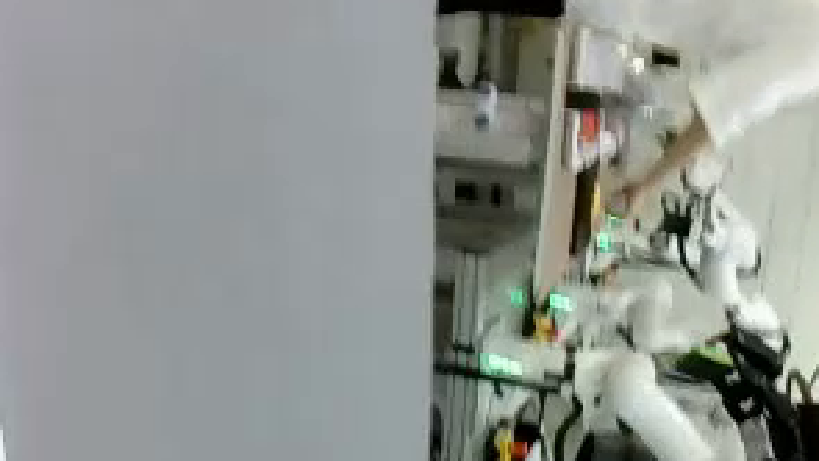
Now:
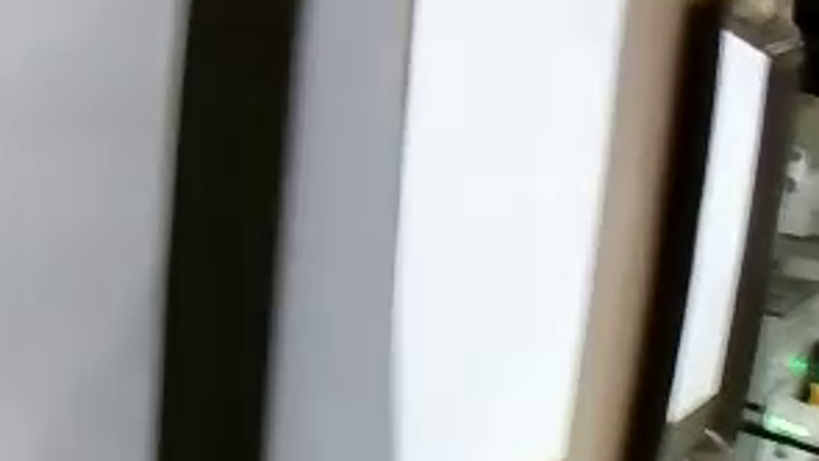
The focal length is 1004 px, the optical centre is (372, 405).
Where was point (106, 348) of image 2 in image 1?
out of view
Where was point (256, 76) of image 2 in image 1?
out of view
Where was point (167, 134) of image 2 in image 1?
out of view
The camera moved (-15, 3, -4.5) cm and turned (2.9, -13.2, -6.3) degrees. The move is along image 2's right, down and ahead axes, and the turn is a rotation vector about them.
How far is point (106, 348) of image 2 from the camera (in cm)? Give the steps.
Match in image 1: out of view, so can't triangulate
Depth by eye ≈ 25.3 cm
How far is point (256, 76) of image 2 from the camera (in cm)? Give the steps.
Match in image 1: out of view, so can't triangulate
Depth by eye ≈ 24.9 cm
